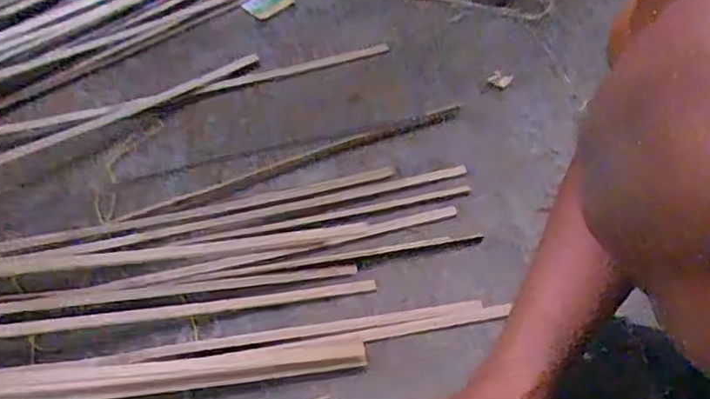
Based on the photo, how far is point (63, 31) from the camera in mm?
788

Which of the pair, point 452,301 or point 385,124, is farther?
point 385,124

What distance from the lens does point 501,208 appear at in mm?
656

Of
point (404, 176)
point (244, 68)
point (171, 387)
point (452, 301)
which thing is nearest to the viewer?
point (171, 387)

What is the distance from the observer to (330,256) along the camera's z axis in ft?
2.031

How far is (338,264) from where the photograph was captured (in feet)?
2.018

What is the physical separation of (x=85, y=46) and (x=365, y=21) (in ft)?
1.183

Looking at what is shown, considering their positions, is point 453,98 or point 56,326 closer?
point 56,326

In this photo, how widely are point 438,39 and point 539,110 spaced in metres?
0.158

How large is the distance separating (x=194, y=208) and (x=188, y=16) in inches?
11.99

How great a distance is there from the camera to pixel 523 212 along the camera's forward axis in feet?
2.137

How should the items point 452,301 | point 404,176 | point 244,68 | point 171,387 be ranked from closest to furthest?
point 171,387 < point 452,301 < point 404,176 < point 244,68

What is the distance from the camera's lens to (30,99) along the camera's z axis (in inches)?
28.49

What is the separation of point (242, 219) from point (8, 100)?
12.85 inches

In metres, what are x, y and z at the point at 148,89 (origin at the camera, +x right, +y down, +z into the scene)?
(-0.253, -0.134, 0.744)

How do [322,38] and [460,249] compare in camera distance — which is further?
[322,38]

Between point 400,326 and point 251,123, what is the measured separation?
1.038 ft

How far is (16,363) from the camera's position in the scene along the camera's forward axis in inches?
21.72

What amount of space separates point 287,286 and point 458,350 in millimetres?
173

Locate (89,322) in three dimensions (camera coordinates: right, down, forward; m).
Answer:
(-0.246, 0.114, 0.563)

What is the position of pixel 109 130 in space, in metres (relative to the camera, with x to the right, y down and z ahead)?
(-0.284, -0.079, 0.700)

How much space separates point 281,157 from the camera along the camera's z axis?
680 mm

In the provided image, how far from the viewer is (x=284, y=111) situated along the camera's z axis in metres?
0.745
